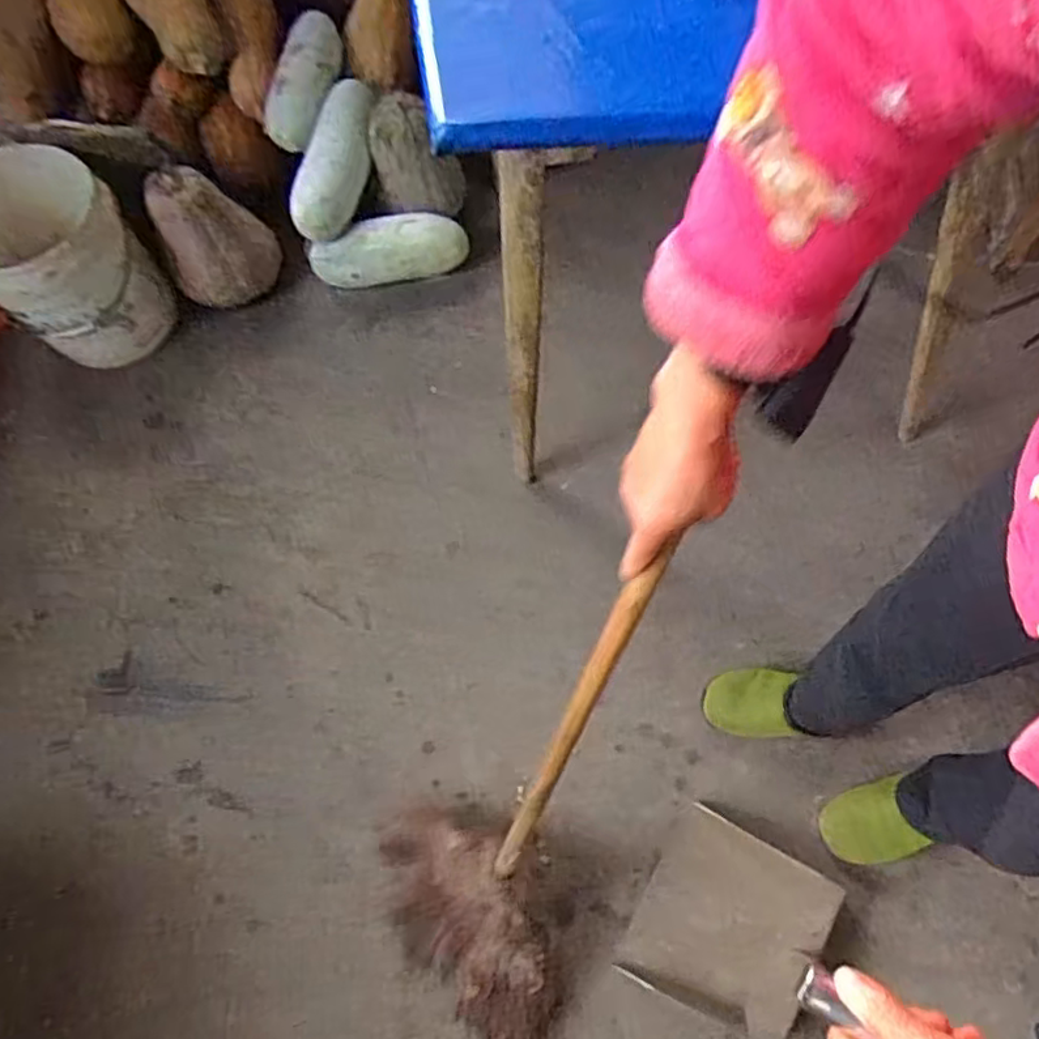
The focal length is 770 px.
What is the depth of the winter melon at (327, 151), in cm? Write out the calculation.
Endpoints: (364, 83), (307, 242)
Real size: about 31.7 cm
Size in the image = sqrt((364 - 307)^2 + (242 - 83)^2) = 169 px
Depth = focal length * real size / size in the image = 770 * 31.7 / 169 = 144.4 cm
